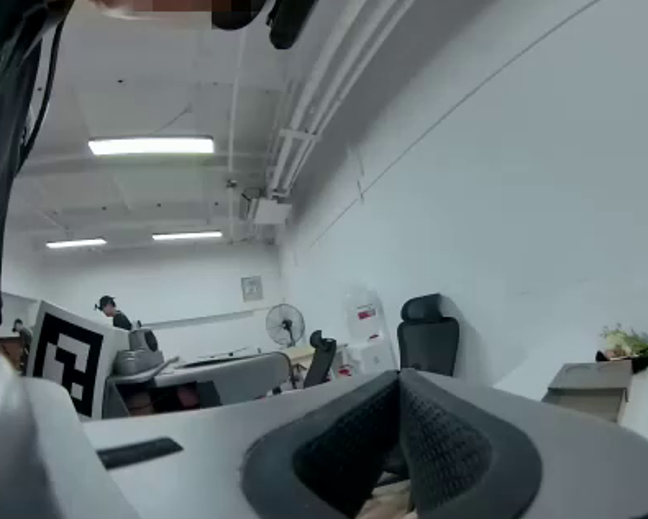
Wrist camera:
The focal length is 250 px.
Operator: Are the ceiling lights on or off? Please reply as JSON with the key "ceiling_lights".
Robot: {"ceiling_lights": "on"}
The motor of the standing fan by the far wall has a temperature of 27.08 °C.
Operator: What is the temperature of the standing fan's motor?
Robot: 27.08 °C
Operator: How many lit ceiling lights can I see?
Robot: Three
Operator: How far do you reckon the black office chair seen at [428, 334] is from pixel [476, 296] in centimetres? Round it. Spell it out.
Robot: forty centimetres
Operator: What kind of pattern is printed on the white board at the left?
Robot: A black and white square marker
